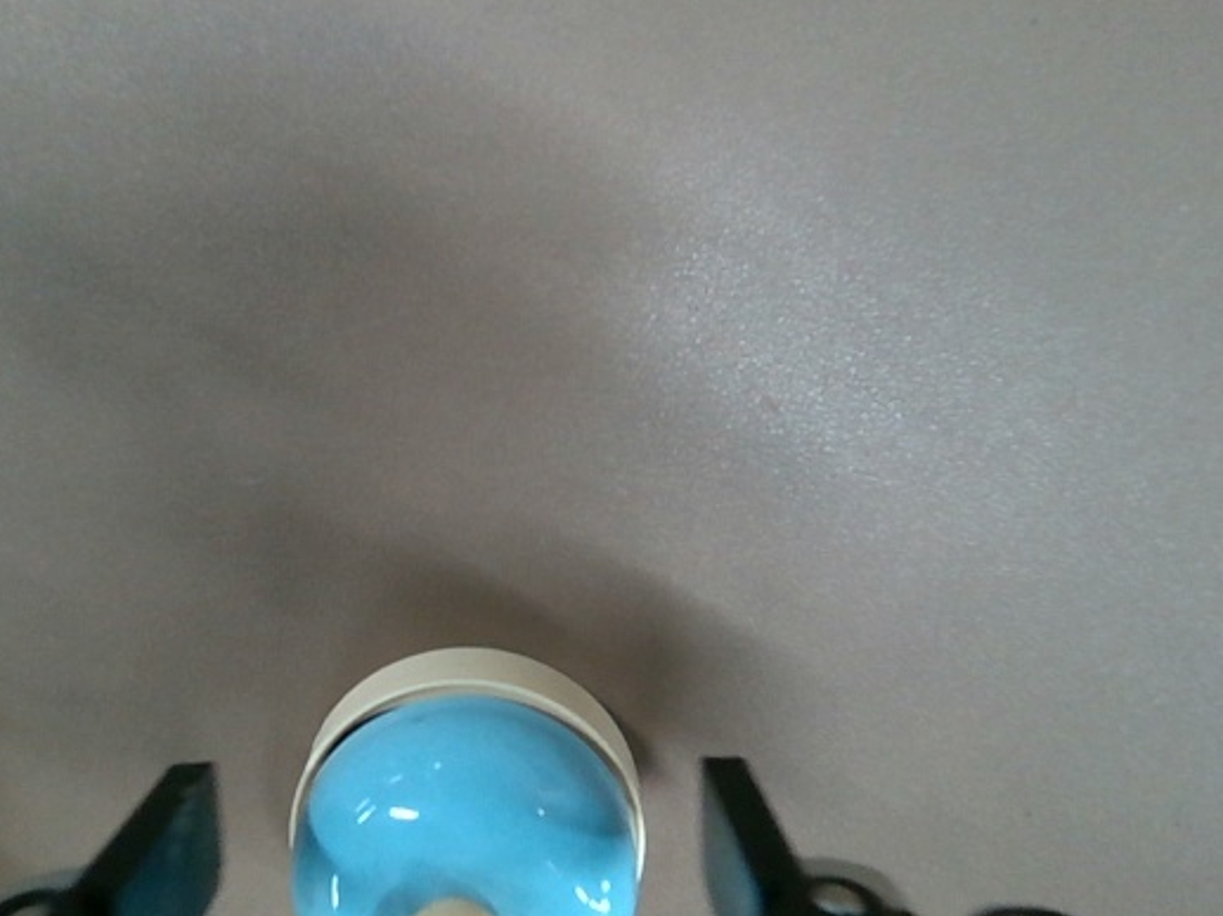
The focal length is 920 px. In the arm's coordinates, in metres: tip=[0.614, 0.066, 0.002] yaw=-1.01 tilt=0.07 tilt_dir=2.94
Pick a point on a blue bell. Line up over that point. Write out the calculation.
Blue bell: pixel (464, 836)
Where the gripper would land: (458, 784)
Error right in the picture ~ 0.003 m
Error up in the picture ~ 0.007 m (measured in the arm's xy plane; from this camera angle, the point appears below the landing spot)
Picture right, in the arm's axes = (cos(yaw), sin(yaw)) = (cos(-1.01), sin(-1.01)) = (0.532, -0.847)
Picture up, in the arm's axes = (-sin(yaw), cos(yaw)) = (0.847, 0.532)
Move = error right * picture right + error up * picture up = 0.003 * (0.532, -0.847) + 0.007 * (0.847, 0.532) = (0.008, 0.001) m
Target = tip + move = (0.614, 0.066) + (0.008, 0.001) = (0.622, 0.067) m
Distance to move = sqrt(0.008**2 + 0.001**2) = 0.008 m
Lined up already (within 0.02 m)? 0.008 < 0.02, so yes
